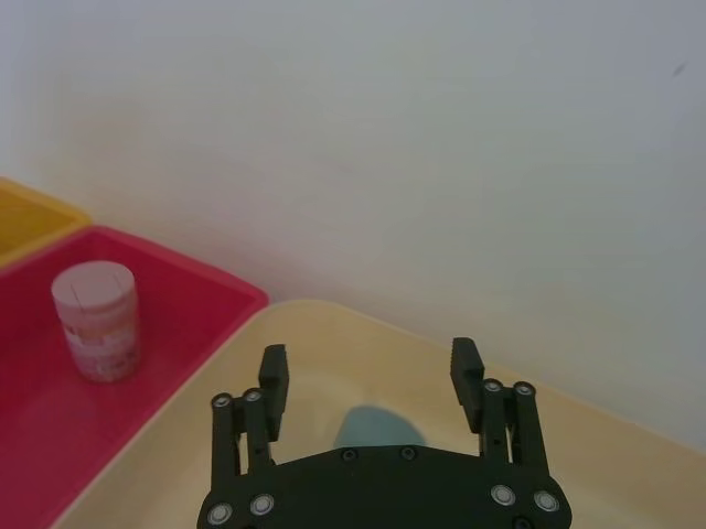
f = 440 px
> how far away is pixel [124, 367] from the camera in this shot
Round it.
13 inches
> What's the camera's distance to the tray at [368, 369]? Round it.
13 inches
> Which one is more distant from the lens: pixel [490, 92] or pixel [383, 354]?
pixel [383, 354]
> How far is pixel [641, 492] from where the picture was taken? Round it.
12 inches
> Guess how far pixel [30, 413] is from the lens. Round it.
11 inches
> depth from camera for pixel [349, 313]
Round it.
13 inches
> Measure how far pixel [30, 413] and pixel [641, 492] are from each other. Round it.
17 inches
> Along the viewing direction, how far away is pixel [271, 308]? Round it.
12 inches
